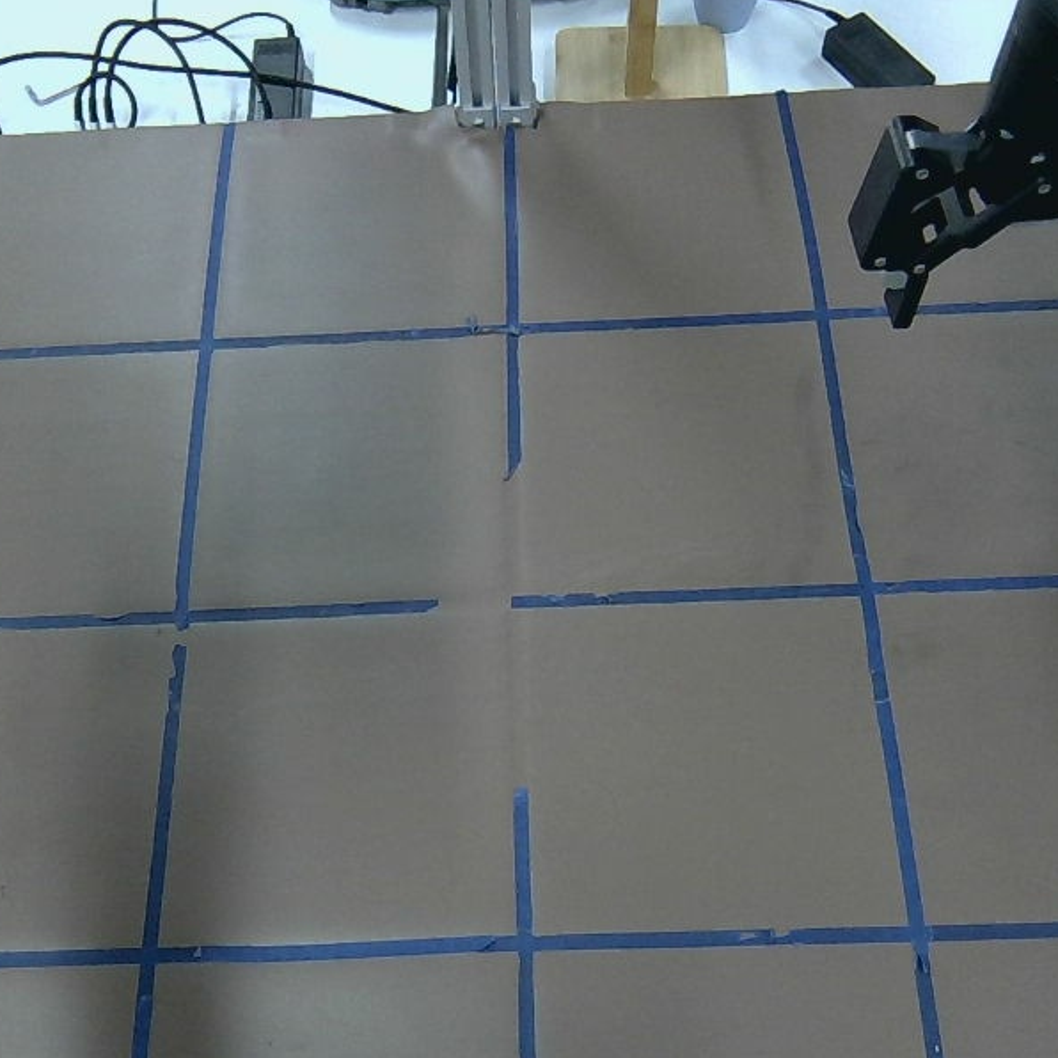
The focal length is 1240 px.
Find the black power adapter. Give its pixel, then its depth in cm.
(858, 48), 116.3 cm
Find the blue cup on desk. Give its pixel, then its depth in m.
(723, 7), 1.178 m
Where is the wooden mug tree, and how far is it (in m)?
(639, 57), 1.144 m
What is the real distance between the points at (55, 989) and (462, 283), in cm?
60.6
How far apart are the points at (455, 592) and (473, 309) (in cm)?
24.9
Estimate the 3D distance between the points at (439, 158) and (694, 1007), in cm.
71.6
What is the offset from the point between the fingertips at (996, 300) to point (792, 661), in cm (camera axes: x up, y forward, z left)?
-17.5, 28.9, 2.4
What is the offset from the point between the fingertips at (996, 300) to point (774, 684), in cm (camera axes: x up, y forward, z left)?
-19.1, 27.9, 3.8
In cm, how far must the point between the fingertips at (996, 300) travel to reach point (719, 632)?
34.1
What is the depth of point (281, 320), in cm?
99.7
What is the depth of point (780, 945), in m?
0.775
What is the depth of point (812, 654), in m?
0.859
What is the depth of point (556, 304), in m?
0.988
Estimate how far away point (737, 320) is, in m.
0.976
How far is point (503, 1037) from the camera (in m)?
0.763
